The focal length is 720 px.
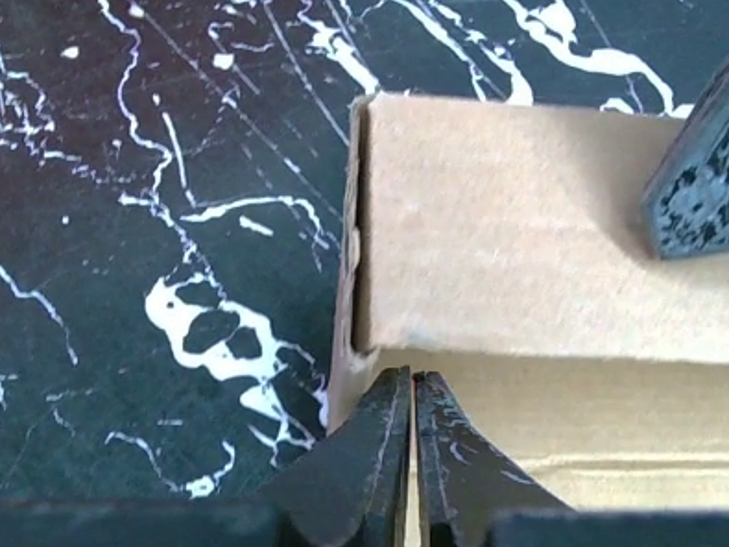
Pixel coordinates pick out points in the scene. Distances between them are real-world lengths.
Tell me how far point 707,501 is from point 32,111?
9.18 inches

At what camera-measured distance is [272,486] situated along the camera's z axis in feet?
0.290

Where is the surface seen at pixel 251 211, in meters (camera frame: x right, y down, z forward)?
(-0.034, -0.019, 0.223)

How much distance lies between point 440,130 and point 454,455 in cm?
6.0

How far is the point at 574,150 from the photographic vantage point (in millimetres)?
130

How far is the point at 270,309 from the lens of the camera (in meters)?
0.209

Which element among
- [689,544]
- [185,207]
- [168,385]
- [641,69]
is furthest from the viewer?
[641,69]

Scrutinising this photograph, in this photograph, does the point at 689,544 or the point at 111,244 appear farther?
the point at 111,244

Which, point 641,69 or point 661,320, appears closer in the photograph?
point 661,320

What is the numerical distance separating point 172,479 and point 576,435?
0.110m

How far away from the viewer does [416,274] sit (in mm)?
117

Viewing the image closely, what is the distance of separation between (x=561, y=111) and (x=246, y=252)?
0.113 metres

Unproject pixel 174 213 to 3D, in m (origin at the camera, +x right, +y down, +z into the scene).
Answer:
(-0.057, -0.018, 0.221)

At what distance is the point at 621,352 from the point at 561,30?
7.33 inches

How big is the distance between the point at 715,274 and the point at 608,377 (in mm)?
90

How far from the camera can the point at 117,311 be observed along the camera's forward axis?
20.6 cm

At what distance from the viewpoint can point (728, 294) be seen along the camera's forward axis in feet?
0.394

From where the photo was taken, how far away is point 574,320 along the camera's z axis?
116mm

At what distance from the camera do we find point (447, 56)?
256 mm

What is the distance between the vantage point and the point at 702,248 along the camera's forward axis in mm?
114

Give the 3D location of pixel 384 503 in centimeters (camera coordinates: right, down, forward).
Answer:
(0.2, 2.6, 8.1)

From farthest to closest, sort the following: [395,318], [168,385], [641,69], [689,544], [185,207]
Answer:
[641,69] → [185,207] → [168,385] → [395,318] → [689,544]

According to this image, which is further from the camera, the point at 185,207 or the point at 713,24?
the point at 713,24
